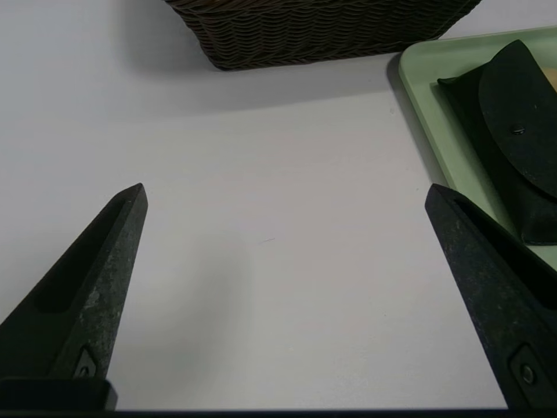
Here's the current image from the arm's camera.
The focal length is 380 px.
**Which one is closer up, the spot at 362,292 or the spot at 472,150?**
The spot at 362,292 is closer to the camera.

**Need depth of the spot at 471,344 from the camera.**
It's about 10.0 inches away.

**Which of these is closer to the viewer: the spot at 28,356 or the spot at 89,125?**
Should be the spot at 28,356.

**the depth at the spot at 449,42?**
Approximately 14.2 inches.

